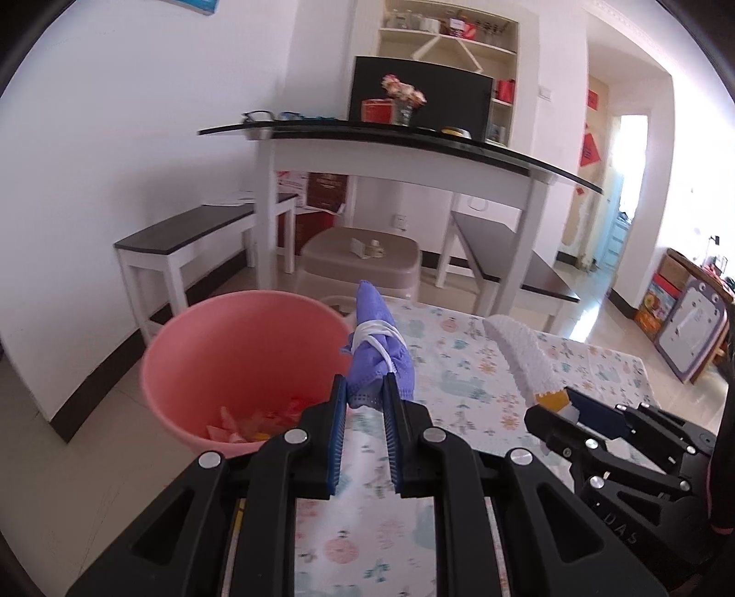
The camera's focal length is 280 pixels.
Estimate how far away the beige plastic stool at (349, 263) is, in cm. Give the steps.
Physical size ≈ 27.4 cm
Edge pixels: (298, 263), (420, 263)
Apparent size = 420 − 298 = 122 px
Depth = focal length × physical size ÷ apparent size = 280 × 27.4 ÷ 122 = 62.9 cm
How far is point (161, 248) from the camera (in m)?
0.622
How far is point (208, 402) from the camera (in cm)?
31.6
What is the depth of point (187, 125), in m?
0.786
